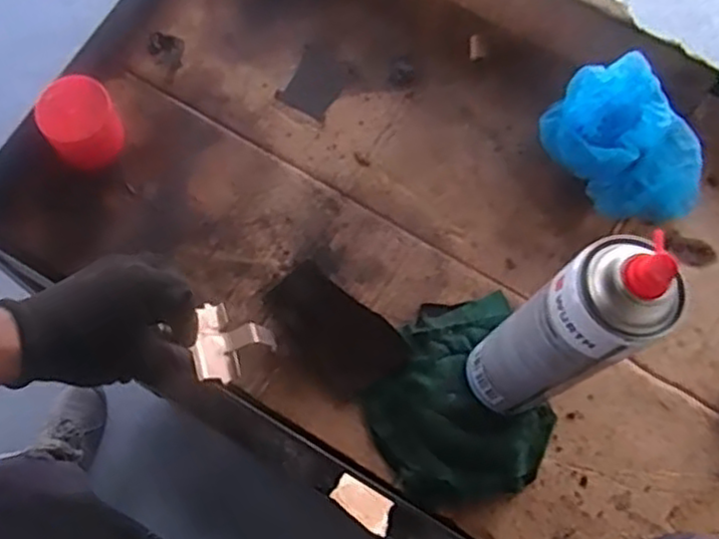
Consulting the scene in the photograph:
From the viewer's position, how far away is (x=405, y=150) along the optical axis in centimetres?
67.4

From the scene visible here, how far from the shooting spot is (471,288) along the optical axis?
0.63 m

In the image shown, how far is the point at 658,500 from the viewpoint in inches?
23.27

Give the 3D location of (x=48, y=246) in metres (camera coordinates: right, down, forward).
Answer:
(-0.271, -0.021, 0.611)

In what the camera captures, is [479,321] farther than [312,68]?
No

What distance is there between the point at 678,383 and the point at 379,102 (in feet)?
1.15

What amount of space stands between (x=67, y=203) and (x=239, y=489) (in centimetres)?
99.0

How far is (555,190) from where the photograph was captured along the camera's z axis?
2.204 ft

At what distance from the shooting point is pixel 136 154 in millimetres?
655

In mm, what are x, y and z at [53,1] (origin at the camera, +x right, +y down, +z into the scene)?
(-687, -601, 1614)

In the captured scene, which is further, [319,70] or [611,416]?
[319,70]

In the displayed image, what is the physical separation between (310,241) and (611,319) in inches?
11.03

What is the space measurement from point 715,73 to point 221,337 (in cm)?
47.4

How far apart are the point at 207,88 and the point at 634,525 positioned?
20.46 inches

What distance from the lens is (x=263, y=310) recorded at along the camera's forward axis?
61.0 centimetres

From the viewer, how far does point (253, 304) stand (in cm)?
61.2

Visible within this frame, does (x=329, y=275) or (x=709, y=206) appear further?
(x=709, y=206)

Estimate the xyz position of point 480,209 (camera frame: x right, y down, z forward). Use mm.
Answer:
(103, -51, 660)

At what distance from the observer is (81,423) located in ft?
4.22

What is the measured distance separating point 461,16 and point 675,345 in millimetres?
355

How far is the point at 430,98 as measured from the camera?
692mm
